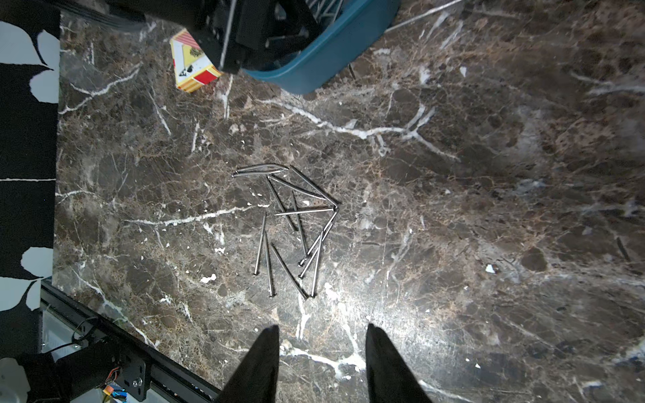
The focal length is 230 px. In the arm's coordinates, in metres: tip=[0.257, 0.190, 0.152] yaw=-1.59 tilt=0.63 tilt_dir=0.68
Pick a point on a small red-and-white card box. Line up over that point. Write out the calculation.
Small red-and-white card box: pixel (193, 70)
Spot straight below the gripper: (381, 263)
Offset right in the image ≈ -0.231 m
Offset up in the image ≈ 0.215 m
Image right, in the arm's axes = (cos(yaw), sin(yaw)) = (cos(-1.59), sin(-1.59)) = (-0.019, -1.000)
Image up, in the arm's axes = (-sin(yaw), cos(yaw)) = (1.000, -0.019)
Move = offset right · image right + offset up · image up = -0.231 · (-0.019, -1.000) + 0.215 · (1.000, -0.019) = (0.219, 0.227) m
Goal = tip + move = (0.257, 0.190) + (0.219, 0.227) = (0.476, 0.417) m
Distance to move = √(0.219² + 0.227²) = 0.315 m
Lined up before the move (within 0.02 m)? 0.315 ≥ 0.02, so no
